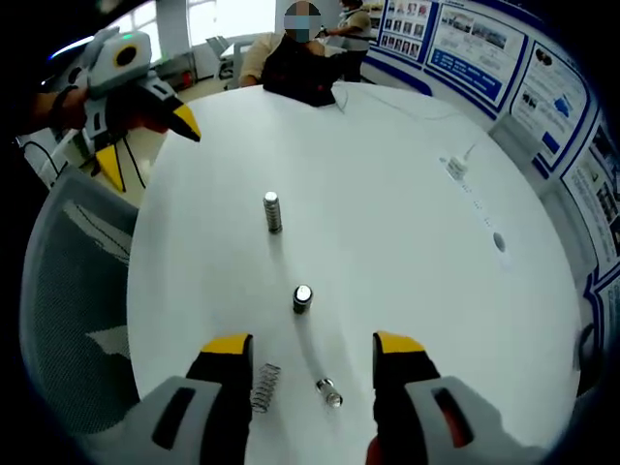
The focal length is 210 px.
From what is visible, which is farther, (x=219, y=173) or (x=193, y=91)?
(x=193, y=91)

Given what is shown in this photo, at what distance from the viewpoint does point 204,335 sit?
170mm

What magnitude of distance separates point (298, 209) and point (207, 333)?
182 mm

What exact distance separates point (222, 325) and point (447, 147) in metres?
0.579

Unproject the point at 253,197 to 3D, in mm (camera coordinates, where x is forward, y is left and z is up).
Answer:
(261, 81, 57)

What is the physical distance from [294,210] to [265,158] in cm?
11.9

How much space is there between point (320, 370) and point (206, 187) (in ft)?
0.918

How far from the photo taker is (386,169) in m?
0.314

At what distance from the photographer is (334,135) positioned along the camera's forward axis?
13.90 inches

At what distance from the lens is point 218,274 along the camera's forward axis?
8.07 inches

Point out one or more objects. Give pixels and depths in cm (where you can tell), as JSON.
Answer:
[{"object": "mesh chair", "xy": [68, 292]}, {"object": "loose spring", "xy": [263, 385], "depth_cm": 15.0}]

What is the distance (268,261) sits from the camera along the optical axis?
219mm

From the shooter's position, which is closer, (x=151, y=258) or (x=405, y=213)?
(x=151, y=258)

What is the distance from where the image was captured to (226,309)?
7.38 inches

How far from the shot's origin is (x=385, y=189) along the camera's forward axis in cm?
28.9

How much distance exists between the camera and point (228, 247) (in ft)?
0.729

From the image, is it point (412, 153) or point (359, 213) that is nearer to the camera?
point (359, 213)

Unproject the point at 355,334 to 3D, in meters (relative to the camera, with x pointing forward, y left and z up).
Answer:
(0.186, -0.041, -0.095)
